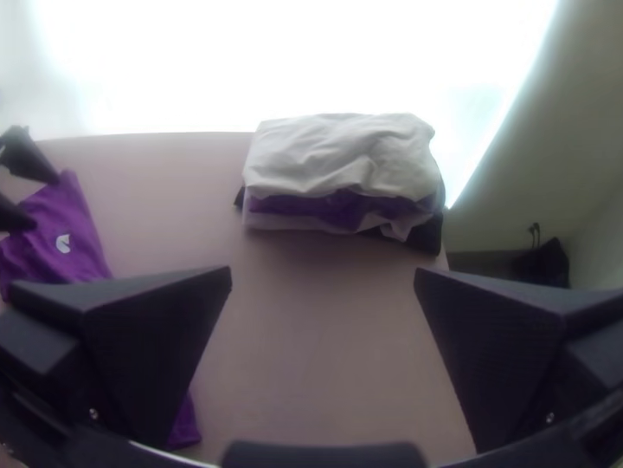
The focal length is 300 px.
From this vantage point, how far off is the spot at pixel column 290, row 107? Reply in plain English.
The spot at pixel column 290, row 107 sits about 68.3 centimeters away.
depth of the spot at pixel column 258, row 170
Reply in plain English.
I'd say 38.0 centimeters.
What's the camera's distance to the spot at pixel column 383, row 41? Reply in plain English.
Roughly 52.5 centimeters.
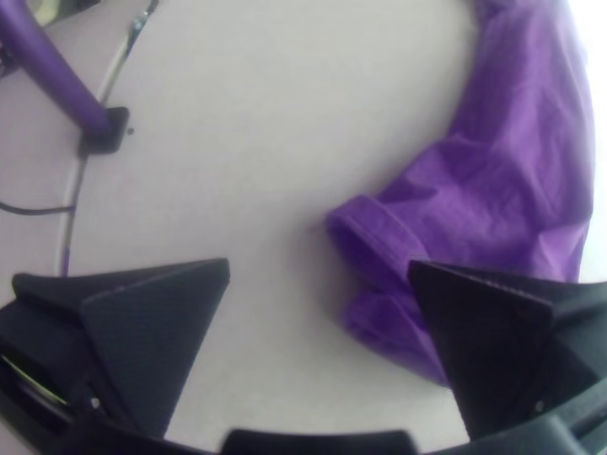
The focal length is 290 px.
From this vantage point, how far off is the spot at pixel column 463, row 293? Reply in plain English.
The spot at pixel column 463, row 293 sits about 7.0 centimeters away.
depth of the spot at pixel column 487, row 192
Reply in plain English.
I'd say 18.1 centimeters.
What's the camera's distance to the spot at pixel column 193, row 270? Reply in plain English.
Roughly 8.2 centimeters.
